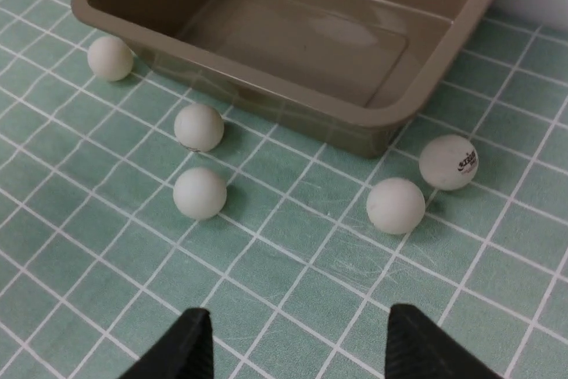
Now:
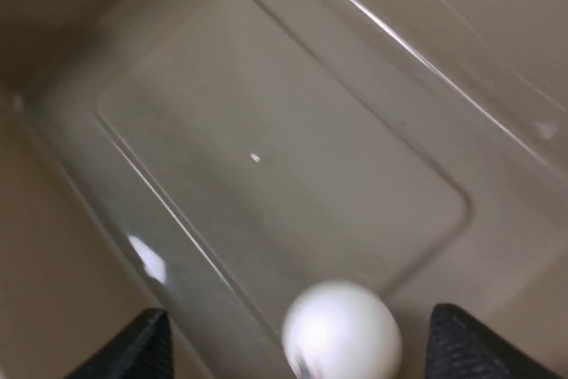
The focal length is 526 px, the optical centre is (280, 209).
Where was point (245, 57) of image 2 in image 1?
out of view
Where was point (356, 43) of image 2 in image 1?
out of view
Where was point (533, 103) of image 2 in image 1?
out of view
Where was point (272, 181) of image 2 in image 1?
[255, 16]
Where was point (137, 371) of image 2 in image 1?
on the gripper
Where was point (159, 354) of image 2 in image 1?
on the gripper
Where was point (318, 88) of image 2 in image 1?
out of view
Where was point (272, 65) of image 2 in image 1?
out of view
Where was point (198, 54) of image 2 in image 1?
out of view
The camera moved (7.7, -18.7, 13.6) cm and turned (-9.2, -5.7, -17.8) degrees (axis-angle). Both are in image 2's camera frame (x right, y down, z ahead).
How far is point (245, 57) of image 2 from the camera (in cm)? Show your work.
Match in image 1: out of view, so can't triangulate
Depth by eye: about 25.3 cm
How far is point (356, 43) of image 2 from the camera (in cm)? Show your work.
Match in image 1: out of view, so can't triangulate
Depth by eye: about 24.2 cm
